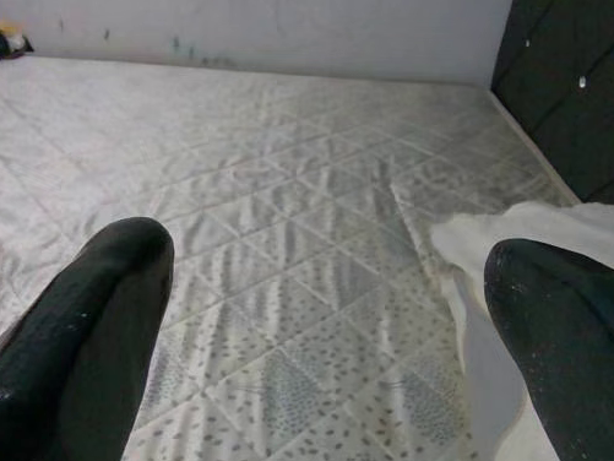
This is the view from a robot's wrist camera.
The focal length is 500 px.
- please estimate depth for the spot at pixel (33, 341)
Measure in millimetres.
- The spot at pixel (33, 341) is at a depth of 62 mm.
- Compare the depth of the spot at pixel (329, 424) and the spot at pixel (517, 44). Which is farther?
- Comparing the spot at pixel (517, 44) and the spot at pixel (329, 424), the more distant object is the spot at pixel (517, 44).
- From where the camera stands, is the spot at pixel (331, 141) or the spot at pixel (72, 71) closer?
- Of the two, the spot at pixel (331, 141) and the spot at pixel (72, 71), the one nearest the camera is the spot at pixel (331, 141).
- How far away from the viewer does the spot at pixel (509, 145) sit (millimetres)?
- In camera coordinates, the spot at pixel (509, 145) has a depth of 1043 mm.
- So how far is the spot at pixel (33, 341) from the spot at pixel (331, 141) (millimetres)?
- Taking depth into account, the spot at pixel (33, 341) and the spot at pixel (331, 141) are 970 mm apart.
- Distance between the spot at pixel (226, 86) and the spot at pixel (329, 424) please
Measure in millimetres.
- The direct distance between the spot at pixel (226, 86) and the spot at pixel (329, 424) works out to 937 mm.
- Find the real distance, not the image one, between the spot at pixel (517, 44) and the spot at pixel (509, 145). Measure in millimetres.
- In the real scene, the spot at pixel (517, 44) and the spot at pixel (509, 145) are separated by 285 mm, point to point.
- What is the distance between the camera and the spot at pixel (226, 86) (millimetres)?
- The spot at pixel (226, 86) sits 1225 mm from the camera.
